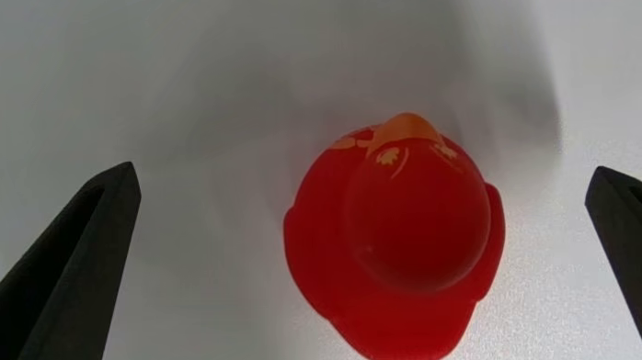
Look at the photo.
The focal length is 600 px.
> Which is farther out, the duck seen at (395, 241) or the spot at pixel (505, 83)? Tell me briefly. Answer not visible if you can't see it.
Farther: the spot at pixel (505, 83)
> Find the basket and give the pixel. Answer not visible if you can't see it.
not visible
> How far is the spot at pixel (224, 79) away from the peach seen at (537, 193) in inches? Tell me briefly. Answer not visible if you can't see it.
not visible
